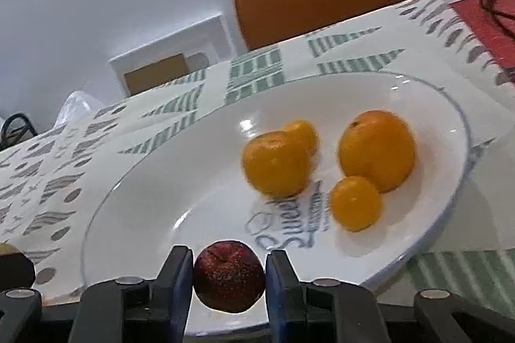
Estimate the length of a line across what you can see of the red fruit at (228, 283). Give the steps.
True size ≈ 1.9 cm
Edge pixels: (226, 311), (232, 240)
Size in the image = sqrt((232 - 226)^2 + (311 - 240)^2) = 71 px
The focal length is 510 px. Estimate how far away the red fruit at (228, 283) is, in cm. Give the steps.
Distance from the camera = focal length * true size / size in the image = 510 * 1.9 / 71 = 13.6 cm
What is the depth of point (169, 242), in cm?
28.4
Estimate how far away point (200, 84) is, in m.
0.527
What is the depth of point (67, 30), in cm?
180.0
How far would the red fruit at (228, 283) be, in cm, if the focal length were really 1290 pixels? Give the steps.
Distance from the camera = focal length * true size / size in the image = 1290 * 1.9 / 71 = 34.5 cm
